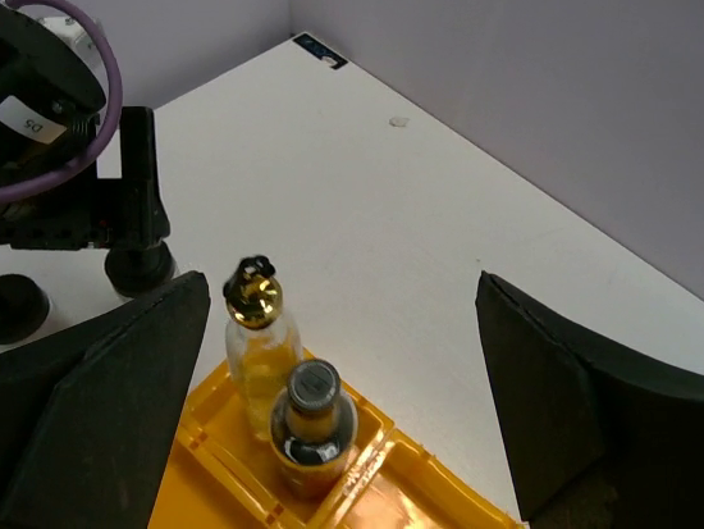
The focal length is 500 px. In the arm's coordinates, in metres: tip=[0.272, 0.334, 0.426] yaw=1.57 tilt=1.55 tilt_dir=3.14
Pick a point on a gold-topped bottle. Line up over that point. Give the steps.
Gold-topped bottle: at (264, 349)
Going straight down, the gripper lands at: (323, 483)
Error right in the image ≈ -0.045 m
Error up in the image ≈ 0.067 m
Image right, in the arm's axes = (cos(yaw), sin(yaw)) = (cos(1.57), sin(1.57)) = (0.001, 1.000)
Image up, in the arm's axes = (-sin(yaw), cos(yaw)) = (-1.000, 0.001)
Move = error right × image right + error up × image up = -0.045 × (0.001, 1.000) + 0.067 × (-1.000, 0.001) = (-0.067, -0.045) m
New position = tip + move = (0.272, 0.334) + (-0.067, -0.045) = (0.205, 0.289) m
Length of the move = √((-0.067)² + (-0.045)²) = 0.081 m
Lined up before moving (within 0.02 m)? 0.081 ≥ 0.02, so no
